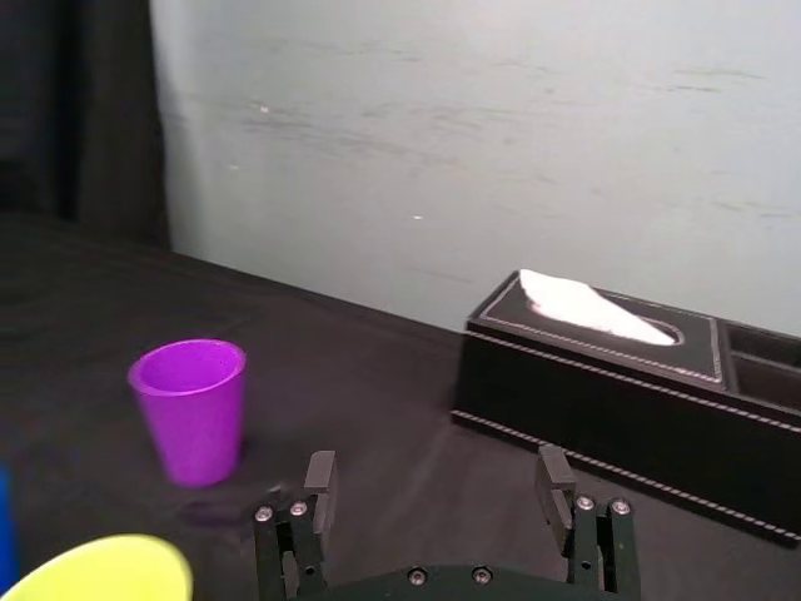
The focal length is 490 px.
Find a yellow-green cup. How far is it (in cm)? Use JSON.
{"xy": [123, 566], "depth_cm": 19.0}
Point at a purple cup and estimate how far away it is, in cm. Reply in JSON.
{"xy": [204, 431], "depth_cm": 29.6}
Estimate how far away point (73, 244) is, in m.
0.699
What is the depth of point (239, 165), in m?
0.934
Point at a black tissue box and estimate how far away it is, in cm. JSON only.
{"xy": [693, 420], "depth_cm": 30.9}
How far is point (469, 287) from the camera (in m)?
0.800
